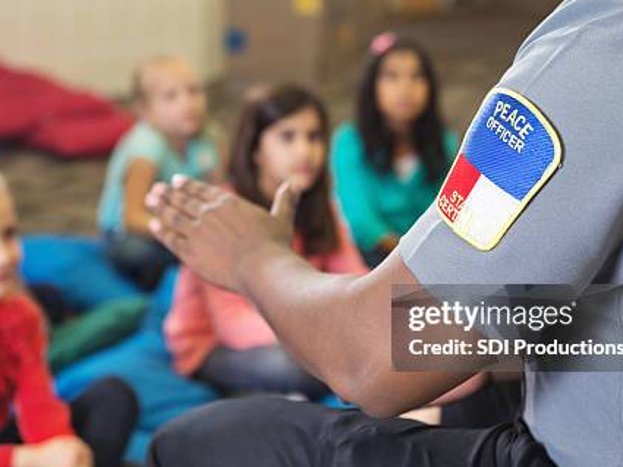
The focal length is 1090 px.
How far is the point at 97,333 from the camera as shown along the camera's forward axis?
213 centimetres

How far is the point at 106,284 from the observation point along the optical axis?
244 centimetres

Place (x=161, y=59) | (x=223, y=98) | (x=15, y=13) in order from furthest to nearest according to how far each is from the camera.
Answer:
(x=223, y=98) > (x=15, y=13) > (x=161, y=59)

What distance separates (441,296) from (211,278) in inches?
11.2

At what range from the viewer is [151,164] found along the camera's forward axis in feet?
8.83

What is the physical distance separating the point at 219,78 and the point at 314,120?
3.09 meters

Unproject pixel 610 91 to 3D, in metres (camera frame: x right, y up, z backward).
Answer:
(0.21, 0.10, -0.76)

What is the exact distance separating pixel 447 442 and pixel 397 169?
1.62m

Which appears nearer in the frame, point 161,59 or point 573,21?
point 573,21

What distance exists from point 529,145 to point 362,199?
69.8 inches

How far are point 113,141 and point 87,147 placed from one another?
4.6 inches

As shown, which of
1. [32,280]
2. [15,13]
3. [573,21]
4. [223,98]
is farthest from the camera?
[223,98]

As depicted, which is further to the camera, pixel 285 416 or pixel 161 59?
pixel 161 59

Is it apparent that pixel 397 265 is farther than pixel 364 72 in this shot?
No

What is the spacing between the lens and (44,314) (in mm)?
2250

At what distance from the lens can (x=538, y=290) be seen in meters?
0.82

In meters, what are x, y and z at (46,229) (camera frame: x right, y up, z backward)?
(-0.76, 0.01, -3.13)

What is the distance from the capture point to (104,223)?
2.75m

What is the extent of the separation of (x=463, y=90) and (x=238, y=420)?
143 centimetres

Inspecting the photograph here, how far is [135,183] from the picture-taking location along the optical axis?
8.74 feet

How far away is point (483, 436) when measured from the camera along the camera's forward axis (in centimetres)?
101

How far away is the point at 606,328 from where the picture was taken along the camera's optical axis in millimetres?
867

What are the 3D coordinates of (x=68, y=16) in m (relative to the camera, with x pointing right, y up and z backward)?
(-1.01, 0.90, -4.51)
